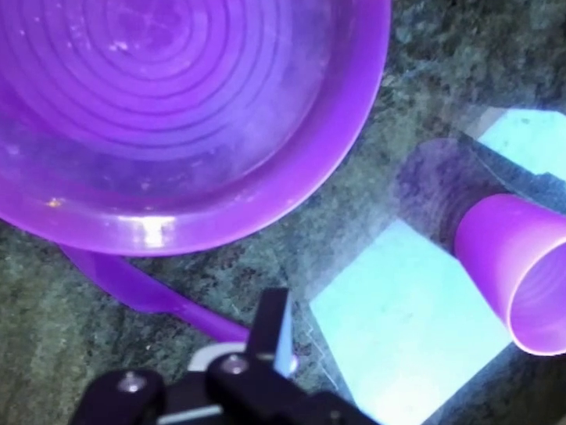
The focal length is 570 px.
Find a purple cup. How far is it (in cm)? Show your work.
Location: (495, 241)
Edges: (510, 333), (561, 214)
Size in pixels = √((561 - 510)² + (333 - 214)²) = 129 px
Actual size ≈ 7.5 cm
Depth = focal length × actual size / size in pixels = 570 × 7.5 / 129 = 33.1 cm
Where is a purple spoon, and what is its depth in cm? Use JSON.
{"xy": [151, 291], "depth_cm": 32.4}
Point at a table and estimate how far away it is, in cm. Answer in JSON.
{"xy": [26, 311], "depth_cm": 31.1}
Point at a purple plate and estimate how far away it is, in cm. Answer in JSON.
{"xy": [143, 124], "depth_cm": 23.9}
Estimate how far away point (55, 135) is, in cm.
23.0
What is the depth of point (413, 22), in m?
0.301
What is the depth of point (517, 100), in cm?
34.1
